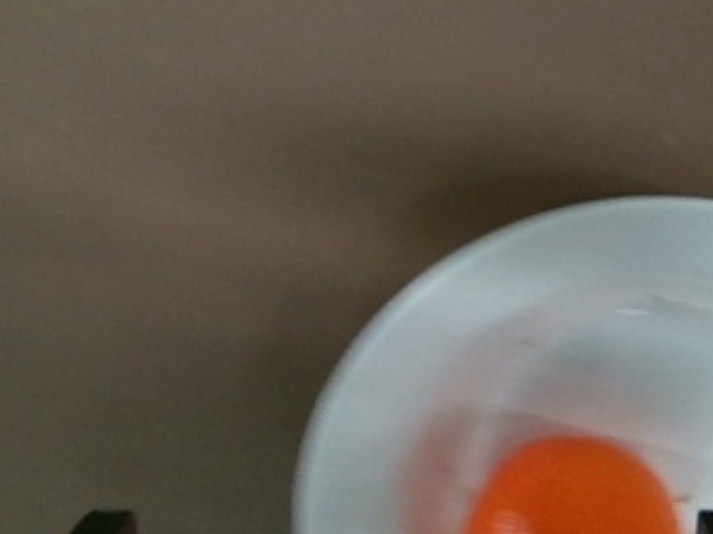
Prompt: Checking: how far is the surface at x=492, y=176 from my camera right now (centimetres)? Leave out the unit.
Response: 30.3

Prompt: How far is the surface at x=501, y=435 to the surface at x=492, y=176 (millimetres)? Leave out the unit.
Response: 90

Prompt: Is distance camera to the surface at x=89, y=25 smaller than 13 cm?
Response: no

